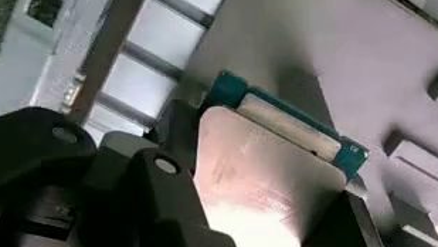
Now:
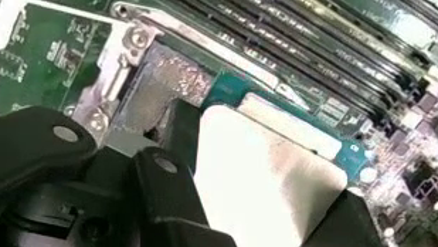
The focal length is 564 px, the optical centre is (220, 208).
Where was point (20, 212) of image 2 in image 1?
on the gripper
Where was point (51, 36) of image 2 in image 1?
out of view
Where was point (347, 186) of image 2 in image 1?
moved
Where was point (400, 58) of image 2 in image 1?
out of view
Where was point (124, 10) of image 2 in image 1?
out of view
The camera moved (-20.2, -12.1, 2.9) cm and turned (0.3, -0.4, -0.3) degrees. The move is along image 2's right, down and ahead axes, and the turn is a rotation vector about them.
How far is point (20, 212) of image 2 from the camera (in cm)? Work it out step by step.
Same point in image 1: it moves with the camera, so can't triangulate
Estimated depth ≈ 10.2 cm
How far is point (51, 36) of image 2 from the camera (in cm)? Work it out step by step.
Same point in image 1: out of view, so can't triangulate
Estimated depth ≈ 25.4 cm
